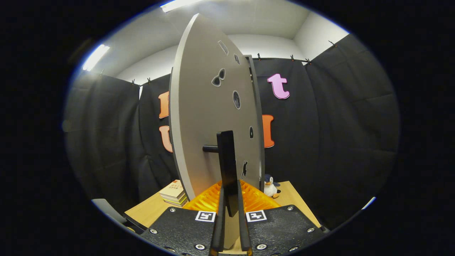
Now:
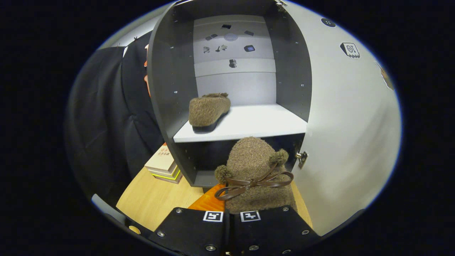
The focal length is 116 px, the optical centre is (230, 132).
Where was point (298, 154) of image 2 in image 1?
hidden
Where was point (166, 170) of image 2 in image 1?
[175, 197]
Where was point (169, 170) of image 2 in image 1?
[177, 197]
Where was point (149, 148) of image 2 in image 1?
[159, 183]
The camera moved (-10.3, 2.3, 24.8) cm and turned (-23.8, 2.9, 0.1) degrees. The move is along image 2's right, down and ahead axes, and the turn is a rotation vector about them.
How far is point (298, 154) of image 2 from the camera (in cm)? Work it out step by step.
Match in image 1: hidden, so can't triangulate
Depth by eye ≈ 26.9 cm
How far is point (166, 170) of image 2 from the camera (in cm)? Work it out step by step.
Match in image 1: (175, 197)
Lens distortion: too large to triangulate
Depth by eye ≈ 39.4 cm
